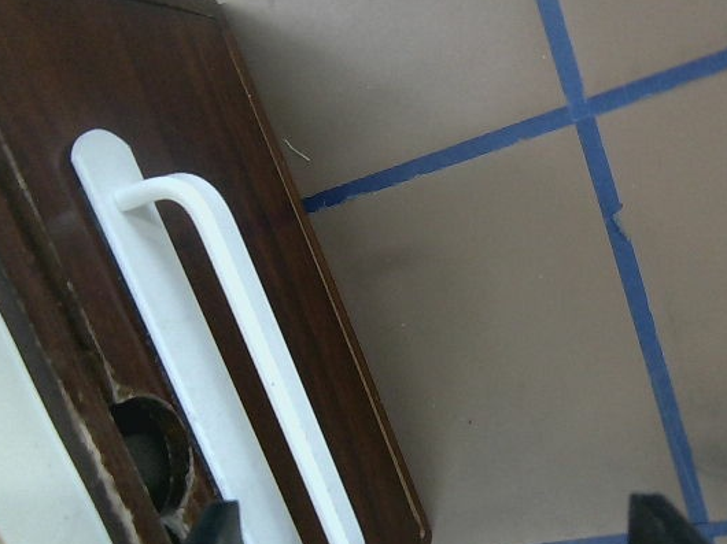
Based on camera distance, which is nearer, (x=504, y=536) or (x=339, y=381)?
(x=339, y=381)

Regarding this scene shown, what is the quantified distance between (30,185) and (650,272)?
0.930 ft

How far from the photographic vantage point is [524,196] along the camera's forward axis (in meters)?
0.334

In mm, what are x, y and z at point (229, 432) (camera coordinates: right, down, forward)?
(-48, 58, 229)

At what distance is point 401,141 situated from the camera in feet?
1.136

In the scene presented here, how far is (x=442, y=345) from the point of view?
36.9 centimetres

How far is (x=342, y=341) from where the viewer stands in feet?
1.189

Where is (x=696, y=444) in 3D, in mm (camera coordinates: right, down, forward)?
(183, 95, 341)

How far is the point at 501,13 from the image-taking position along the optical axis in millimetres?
315

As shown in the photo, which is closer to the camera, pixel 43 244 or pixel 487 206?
pixel 43 244

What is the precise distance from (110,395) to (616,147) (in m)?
0.257

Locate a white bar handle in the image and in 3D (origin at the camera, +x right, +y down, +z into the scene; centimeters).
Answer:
(275, 362), at (-2.9, 2.9, 20.7)

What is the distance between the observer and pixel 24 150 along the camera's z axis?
0.186 meters

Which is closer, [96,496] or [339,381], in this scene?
[96,496]

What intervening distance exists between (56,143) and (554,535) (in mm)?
341

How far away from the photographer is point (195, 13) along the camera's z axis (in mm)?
319

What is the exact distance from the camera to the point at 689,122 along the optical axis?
0.303 meters

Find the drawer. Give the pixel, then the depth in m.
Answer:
[106, 99], 0.230 m

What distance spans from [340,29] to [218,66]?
0.223ft
